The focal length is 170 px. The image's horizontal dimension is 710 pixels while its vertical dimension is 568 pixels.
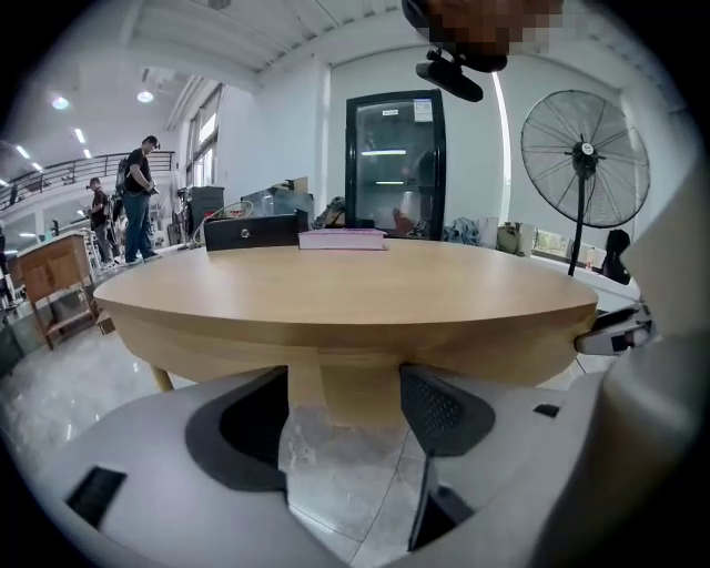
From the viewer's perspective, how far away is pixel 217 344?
8.7cm

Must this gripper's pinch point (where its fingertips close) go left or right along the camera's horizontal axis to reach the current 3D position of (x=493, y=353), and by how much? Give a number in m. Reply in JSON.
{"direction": "right", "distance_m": 0.089}

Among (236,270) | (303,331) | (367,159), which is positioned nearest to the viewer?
(303,331)

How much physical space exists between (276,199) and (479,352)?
1.49 m

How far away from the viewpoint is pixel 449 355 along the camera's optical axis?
0.311 ft

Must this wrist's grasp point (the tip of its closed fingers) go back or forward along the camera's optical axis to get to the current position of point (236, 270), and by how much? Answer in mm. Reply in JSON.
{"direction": "forward", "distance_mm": 65}

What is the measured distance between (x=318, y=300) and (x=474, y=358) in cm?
11.1

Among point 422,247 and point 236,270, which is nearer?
point 236,270

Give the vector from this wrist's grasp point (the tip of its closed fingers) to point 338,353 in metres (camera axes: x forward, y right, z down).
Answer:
(-0.023, -0.016, -0.016)

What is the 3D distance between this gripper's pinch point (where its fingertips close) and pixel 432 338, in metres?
0.05

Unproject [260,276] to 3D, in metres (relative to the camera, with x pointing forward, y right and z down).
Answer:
(0.151, -0.090, -0.008)

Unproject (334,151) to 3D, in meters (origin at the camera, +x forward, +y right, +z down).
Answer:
(1.499, -0.195, -1.421)

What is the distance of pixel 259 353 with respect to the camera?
0.09 meters

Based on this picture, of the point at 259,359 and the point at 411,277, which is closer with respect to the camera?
the point at 259,359

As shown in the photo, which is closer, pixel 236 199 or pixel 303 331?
pixel 303 331

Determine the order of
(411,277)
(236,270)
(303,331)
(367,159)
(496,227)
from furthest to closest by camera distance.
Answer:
(496,227)
(367,159)
(236,270)
(411,277)
(303,331)

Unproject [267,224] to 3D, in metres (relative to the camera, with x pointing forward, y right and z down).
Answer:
(0.337, -0.188, -0.134)

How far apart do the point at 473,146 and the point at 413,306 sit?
1.80 m

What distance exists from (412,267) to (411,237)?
0.51 m

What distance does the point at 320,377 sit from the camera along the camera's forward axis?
0.10m

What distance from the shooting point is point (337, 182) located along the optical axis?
1.60 meters

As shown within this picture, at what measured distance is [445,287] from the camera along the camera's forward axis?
0.418 feet

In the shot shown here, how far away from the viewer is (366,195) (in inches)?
24.97

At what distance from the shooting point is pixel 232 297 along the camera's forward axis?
10.6 cm

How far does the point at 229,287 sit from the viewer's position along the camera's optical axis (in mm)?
124

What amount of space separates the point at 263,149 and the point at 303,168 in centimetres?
82.6

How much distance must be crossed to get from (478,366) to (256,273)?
218 millimetres
